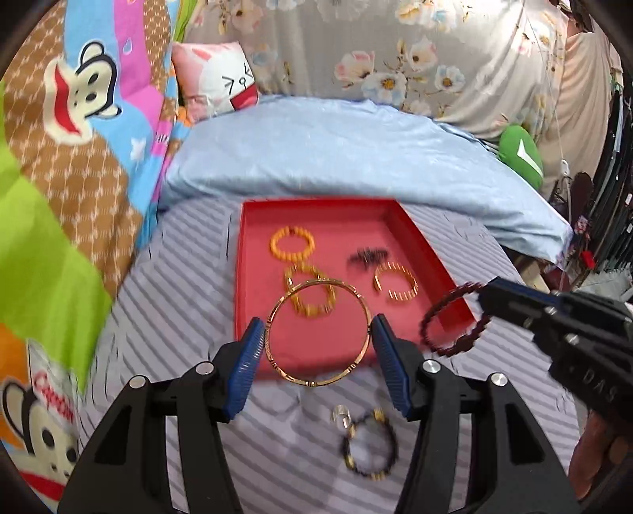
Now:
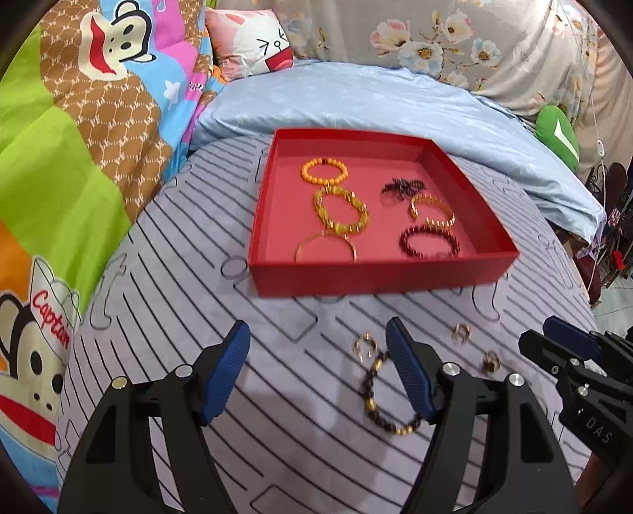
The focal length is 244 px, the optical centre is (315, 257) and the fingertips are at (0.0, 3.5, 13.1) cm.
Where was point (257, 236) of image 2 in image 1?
[238, 323]
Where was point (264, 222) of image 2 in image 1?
[241, 306]
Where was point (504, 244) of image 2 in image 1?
[463, 314]
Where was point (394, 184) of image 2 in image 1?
[359, 256]
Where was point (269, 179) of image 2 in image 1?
[241, 258]
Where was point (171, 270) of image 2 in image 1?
[161, 356]
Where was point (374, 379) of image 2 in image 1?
[350, 442]
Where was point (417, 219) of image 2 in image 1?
[381, 293]
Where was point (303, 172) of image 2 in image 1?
[272, 246]
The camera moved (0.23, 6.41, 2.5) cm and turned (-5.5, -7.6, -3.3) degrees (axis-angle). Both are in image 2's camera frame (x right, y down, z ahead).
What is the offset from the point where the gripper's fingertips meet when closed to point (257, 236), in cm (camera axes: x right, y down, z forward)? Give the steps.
Same point in image 1: (238, 323)
Lens distortion: too large to triangulate
Depth by eye ≈ 19.0 cm
Right of the camera ≈ -4.7 cm
Down from the camera ≈ -1.6 cm
From the fingertips = (right, down, depth) - fingertips = (-4.7, -1.6, 19.0) - (0.0, 3.5, 13.1) = (-4.7, -5.1, 5.9) cm
Would closing now pinch that exact spot? no
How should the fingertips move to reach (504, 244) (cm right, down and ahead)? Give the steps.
Same point in image 1: (463, 314)
Lens distortion: too large to triangulate
Depth by eye ≈ 19.3 cm
Right of the camera ≈ 19.2 cm
Down from the camera ≈ -1.2 cm
From the fingertips = (right, down, depth) - fingertips = (19.2, -1.2, 19.3) - (0.0, 3.5, 13.1) = (19.2, -4.7, 6.2) cm
Would closing now pinch that exact spot? no
